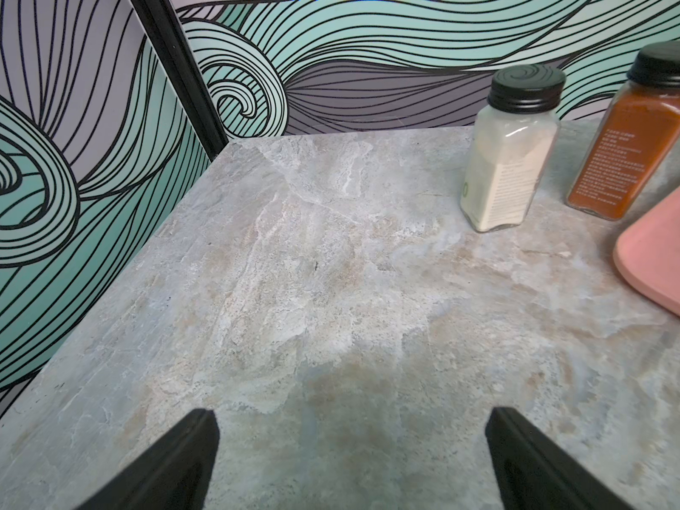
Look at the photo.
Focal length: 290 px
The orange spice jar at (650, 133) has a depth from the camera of 0.178 m.
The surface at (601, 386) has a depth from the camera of 0.150 m.
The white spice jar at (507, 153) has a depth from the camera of 0.190 m.
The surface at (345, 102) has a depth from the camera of 0.394 m.
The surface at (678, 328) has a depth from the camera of 0.161 m.
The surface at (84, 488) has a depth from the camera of 0.163 m.
